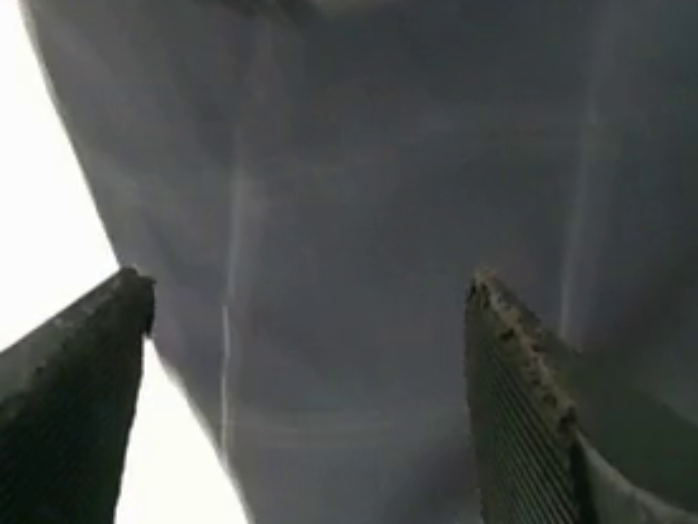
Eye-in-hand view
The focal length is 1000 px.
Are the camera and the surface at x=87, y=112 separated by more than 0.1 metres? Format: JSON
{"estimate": true}
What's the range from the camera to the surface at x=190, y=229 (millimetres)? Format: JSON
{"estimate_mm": 271}
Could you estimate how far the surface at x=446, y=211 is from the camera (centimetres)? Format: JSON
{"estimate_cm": 27.2}
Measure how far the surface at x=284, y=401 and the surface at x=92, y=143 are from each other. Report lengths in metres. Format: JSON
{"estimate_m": 0.094}
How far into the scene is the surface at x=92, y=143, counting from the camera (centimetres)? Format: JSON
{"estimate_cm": 26.1}
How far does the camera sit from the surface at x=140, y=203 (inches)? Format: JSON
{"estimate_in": 10.6}
